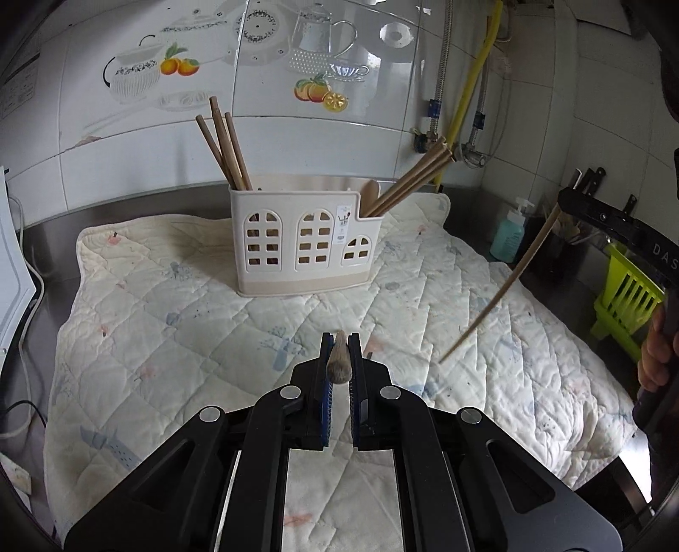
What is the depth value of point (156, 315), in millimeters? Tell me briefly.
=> Its depth is about 268 millimeters.
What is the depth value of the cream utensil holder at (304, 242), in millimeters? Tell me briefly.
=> Its depth is about 310 millimeters.
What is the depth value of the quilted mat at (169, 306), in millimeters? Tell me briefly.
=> Its depth is about 286 millimeters.
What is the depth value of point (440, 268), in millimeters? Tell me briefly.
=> Its depth is about 459 millimeters.
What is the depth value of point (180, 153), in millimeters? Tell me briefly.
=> Its depth is about 327 millimeters.
